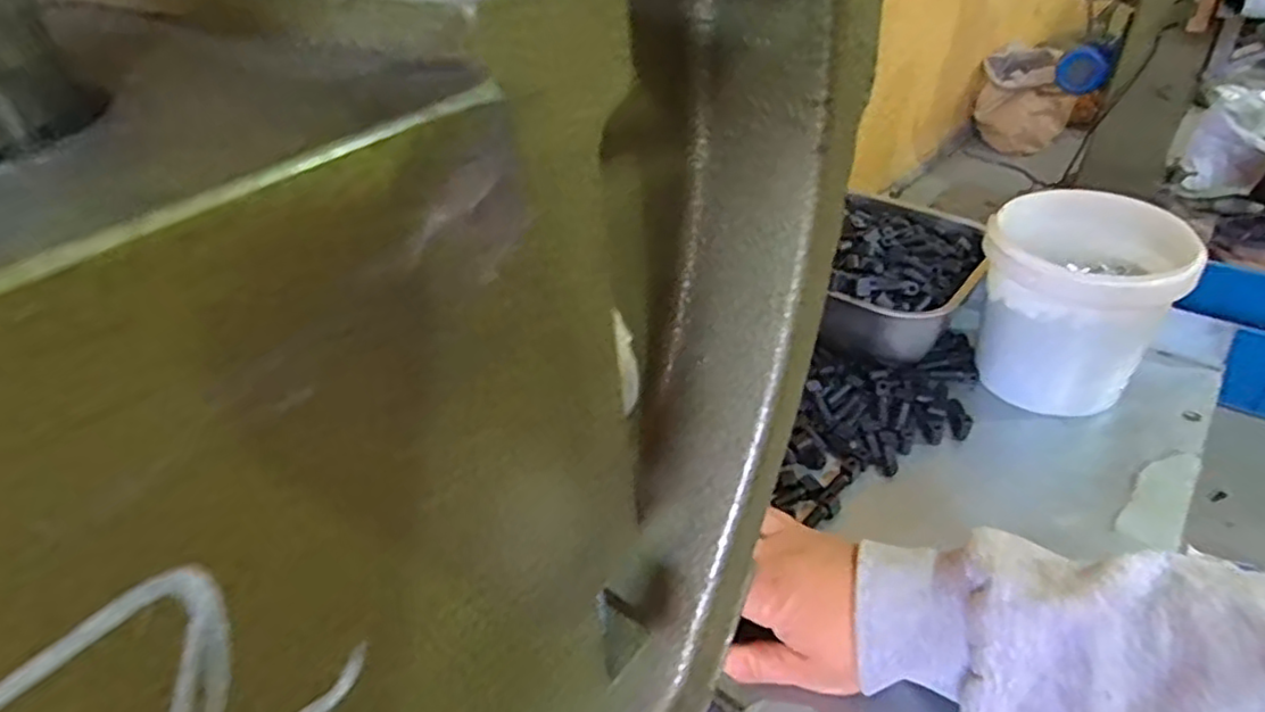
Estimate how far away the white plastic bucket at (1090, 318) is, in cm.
52.1
